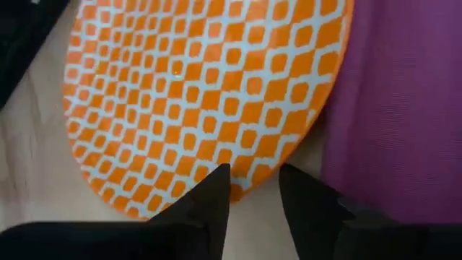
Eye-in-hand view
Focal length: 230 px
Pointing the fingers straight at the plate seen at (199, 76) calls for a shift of 3 centimetres to the left and 4 centimetres up.
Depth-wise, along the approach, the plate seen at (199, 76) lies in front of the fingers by 5 centimetres.
